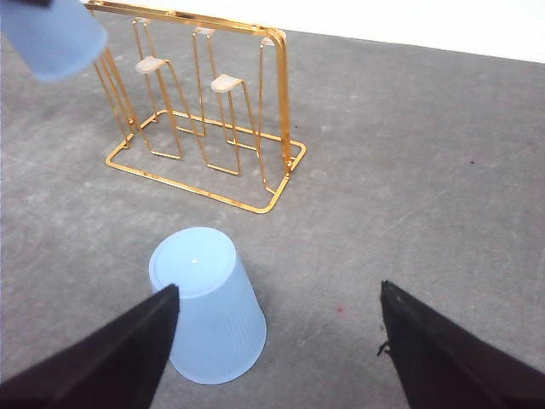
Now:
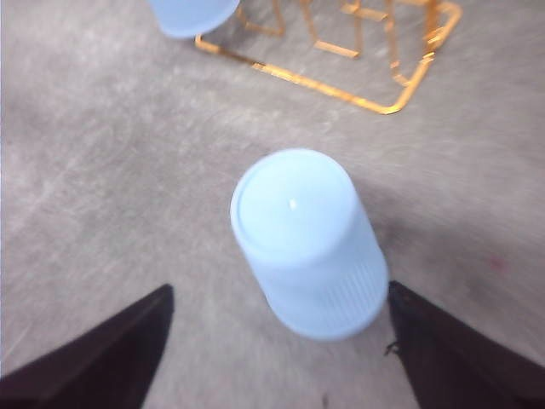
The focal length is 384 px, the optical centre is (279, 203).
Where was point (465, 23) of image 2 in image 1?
[309, 155]
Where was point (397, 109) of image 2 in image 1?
[268, 210]
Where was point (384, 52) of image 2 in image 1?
[257, 172]
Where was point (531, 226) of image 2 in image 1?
[359, 282]
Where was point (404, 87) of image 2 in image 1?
[272, 195]
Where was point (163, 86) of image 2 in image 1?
[74, 197]
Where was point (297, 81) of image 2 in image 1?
[193, 191]
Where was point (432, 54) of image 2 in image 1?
[289, 174]
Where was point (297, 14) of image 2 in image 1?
[192, 144]
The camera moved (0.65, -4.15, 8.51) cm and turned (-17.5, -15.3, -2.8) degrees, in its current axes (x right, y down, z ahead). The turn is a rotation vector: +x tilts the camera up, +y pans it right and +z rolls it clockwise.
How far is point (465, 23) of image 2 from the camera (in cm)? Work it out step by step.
Match in image 1: (309, 155)
Lens distortion: small
Without the rotation = (309, 155) rotated by (17.5, 15.3, 2.8) degrees = (432, 23)
Disparity in x = 432 - 465 = -33 px
Pixels from centre = 432 - 279 = 153 px
Depth = (focal length * move right - pixels from centre * move ahead) / disparity = (384 * 0.65 - 153 * 8.51) / (-33) = (249.6 - 1302.03) / (-33) = -1052.43 / (-33) = 31.9 cm
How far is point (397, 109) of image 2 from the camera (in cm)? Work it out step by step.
Match in image 1: (268, 210)
Lens distortion: small
Without the rotation = (268, 210) rotated by (17.5, 15.3, 2.8) degrees = (378, 89)
Disparity in y = 89 - 109 = -20 px
Pixels from centre = 89 - 203 = -114 px
Depth = (focal length * move down - pixels from centre * move ahead) / disparity = (384 * (-4.15) - (-114) * 8.51) / (-20) = (-1593.6 - (-970.14)) / (-20) = -623.46 / (-20) = 31.2 cm
